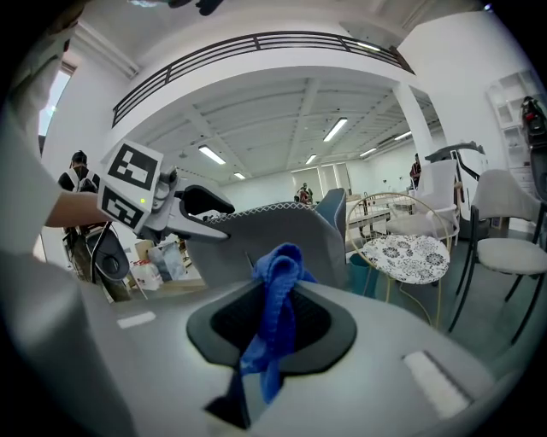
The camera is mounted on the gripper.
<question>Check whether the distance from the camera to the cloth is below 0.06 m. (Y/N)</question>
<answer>N</answer>
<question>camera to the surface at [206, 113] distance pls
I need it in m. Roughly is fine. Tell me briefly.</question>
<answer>Around 1.7 m.</answer>
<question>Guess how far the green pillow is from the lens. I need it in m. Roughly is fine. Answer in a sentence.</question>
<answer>I'd need a view that shows the green pillow, and this one doesn't.</answer>
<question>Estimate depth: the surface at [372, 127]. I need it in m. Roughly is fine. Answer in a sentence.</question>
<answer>It's 3.1 m away.</answer>
